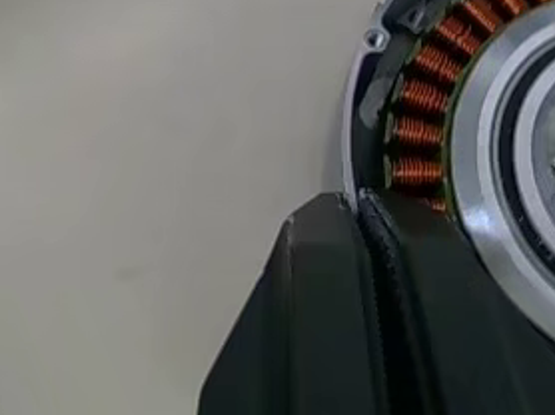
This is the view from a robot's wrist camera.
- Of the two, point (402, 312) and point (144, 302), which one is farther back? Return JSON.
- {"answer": "point (144, 302)"}
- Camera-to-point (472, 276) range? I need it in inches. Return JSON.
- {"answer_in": 2.9}
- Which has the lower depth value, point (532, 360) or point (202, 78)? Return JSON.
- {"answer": "point (532, 360)"}
